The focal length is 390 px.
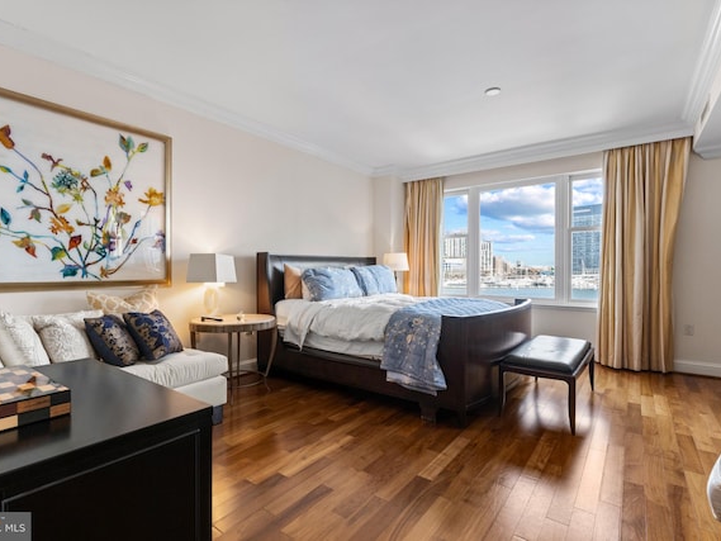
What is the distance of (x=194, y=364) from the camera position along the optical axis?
254 cm

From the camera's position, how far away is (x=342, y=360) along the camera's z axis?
3303 millimetres

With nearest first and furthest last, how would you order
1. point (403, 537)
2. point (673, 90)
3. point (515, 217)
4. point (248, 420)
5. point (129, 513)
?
1. point (129, 513)
2. point (403, 537)
3. point (248, 420)
4. point (673, 90)
5. point (515, 217)

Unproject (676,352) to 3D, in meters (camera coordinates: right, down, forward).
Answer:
(3.33, 0.87, 4.21)

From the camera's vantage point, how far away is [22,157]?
8.21 feet

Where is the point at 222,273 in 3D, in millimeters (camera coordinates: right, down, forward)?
(-1161, 21, 3218)

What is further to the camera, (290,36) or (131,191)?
(131,191)

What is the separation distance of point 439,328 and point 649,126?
3319 mm

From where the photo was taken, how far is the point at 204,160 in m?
3.62

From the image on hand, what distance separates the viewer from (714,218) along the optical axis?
4.03 m

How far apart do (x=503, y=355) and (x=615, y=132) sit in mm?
2903

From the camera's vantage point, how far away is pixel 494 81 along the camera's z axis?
10.3 feet

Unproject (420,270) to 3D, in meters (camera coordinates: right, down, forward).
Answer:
(0.88, 0.00, 5.83)

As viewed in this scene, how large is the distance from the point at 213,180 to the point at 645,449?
3922 millimetres

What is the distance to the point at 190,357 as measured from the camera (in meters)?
2.59

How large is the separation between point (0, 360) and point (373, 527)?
205cm

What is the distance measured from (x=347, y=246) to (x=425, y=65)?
293cm

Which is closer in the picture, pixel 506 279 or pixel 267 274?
pixel 267 274

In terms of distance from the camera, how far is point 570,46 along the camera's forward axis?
8.67 ft

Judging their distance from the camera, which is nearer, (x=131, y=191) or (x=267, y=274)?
(x=131, y=191)

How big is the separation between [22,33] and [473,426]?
13.0 ft

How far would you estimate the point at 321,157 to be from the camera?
494 centimetres

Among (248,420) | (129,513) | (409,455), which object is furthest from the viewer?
(248,420)
